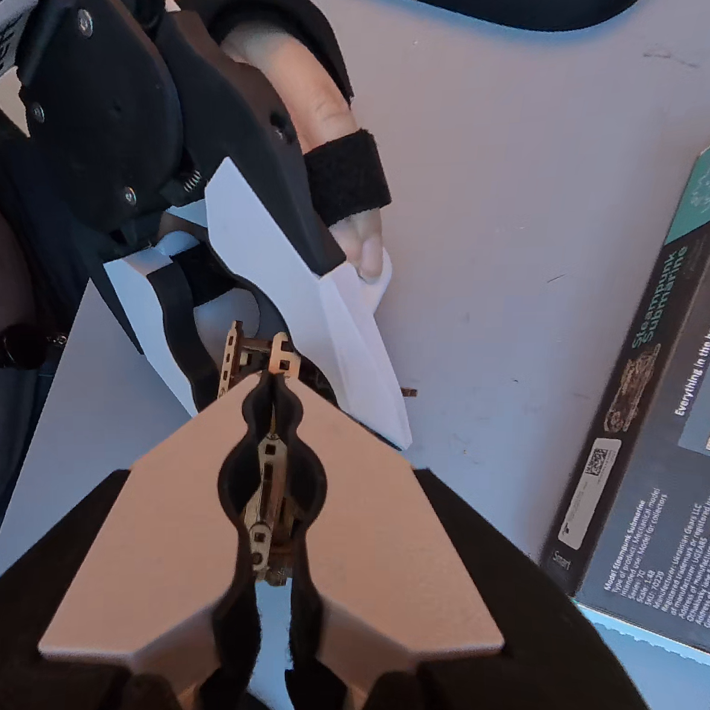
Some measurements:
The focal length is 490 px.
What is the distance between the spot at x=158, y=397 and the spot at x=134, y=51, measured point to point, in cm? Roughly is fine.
15 cm

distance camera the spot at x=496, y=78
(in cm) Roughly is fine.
25 cm

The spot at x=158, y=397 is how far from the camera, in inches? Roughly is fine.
9 in

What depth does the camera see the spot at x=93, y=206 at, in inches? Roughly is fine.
6 in

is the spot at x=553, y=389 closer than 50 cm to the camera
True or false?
True

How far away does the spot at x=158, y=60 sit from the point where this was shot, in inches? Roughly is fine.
5 in

